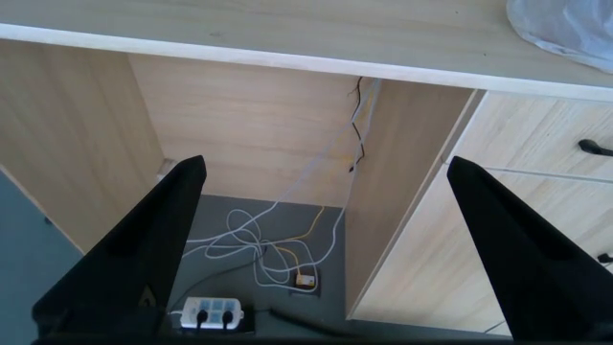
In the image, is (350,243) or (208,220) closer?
(350,243)

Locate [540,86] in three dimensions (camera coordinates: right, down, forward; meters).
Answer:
(0.274, -0.111, 0.373)

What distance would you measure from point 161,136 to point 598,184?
3.682ft

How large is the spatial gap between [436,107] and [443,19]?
0.422 feet

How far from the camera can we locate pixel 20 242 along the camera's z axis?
3.612 ft

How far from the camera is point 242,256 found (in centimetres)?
119.8

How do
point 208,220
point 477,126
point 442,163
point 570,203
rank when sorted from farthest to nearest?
point 208,220, point 570,203, point 442,163, point 477,126

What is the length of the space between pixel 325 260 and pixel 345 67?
949 millimetres

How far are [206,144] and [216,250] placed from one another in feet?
1.317

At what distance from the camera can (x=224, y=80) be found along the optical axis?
2.997 ft

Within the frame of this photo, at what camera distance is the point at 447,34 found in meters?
0.432

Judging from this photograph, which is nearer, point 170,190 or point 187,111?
point 170,190

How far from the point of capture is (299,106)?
38.22 inches

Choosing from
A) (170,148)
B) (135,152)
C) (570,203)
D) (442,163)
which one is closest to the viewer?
(442,163)

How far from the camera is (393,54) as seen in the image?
37.9 centimetres

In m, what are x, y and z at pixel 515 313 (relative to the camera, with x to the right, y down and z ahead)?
(0.060, 0.038, 0.091)

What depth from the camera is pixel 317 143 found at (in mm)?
1077

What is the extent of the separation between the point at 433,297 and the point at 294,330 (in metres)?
0.466

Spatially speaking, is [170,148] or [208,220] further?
[208,220]

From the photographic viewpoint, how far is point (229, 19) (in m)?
0.405

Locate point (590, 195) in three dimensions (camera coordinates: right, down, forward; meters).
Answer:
(0.463, 0.022, 0.522)

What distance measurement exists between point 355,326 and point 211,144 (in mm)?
789

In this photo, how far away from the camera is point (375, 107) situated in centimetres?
92.8
